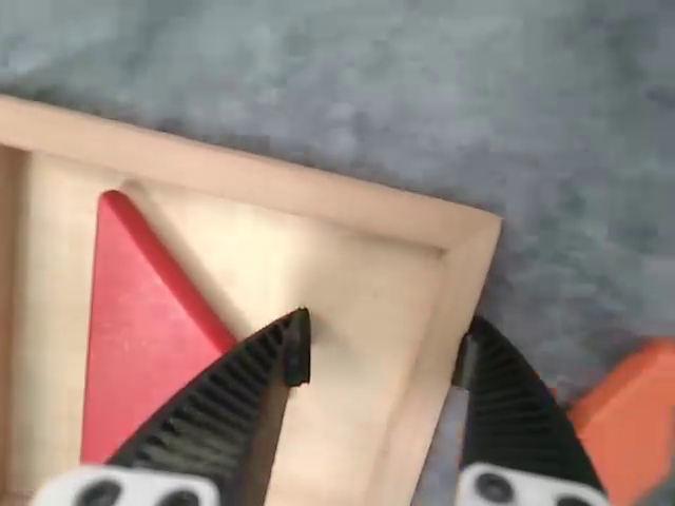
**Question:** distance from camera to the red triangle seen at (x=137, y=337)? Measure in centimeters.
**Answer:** 15.7 cm.

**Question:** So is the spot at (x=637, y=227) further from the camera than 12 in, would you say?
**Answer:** No.

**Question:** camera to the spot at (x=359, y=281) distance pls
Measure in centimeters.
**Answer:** 13.9 cm.

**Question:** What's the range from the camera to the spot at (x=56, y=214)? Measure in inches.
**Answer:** 6.0 in.

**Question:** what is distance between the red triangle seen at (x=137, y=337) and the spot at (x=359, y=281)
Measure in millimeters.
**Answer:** 76 mm.

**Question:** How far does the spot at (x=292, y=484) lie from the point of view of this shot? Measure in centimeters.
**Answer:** 16.1 cm.

